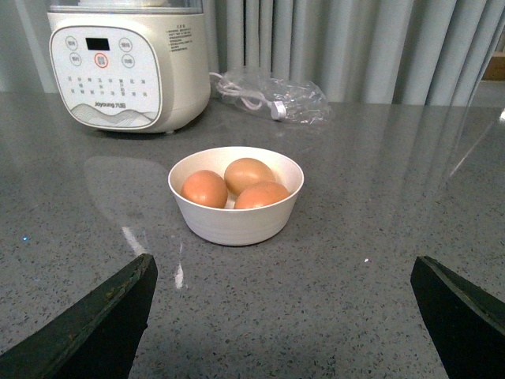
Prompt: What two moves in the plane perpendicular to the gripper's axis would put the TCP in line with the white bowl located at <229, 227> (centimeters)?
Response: The alignment correction needed for the white bowl located at <229, 227> in the gripper's own frame is 2.7 cm left and 7.4 cm down.

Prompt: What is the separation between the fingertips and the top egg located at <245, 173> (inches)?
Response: Approximately 7.8 in.

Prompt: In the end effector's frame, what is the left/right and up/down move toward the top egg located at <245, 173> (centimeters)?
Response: To line the gripper up with the top egg located at <245, 173> in its own frame, it should move 1.6 cm left and 6.1 cm down.

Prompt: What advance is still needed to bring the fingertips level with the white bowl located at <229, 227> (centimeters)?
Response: 12.0 cm.

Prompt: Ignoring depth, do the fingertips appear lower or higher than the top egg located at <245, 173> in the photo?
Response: In the photo, the fingertips appear lower than the top egg located at <245, 173>.

